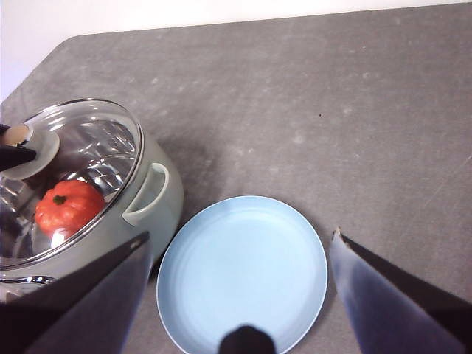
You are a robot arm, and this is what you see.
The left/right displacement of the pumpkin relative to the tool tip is 20cm to the left.
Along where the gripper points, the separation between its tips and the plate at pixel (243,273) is 21cm.
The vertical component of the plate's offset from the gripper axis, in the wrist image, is 18cm down.
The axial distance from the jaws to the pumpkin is 24cm.
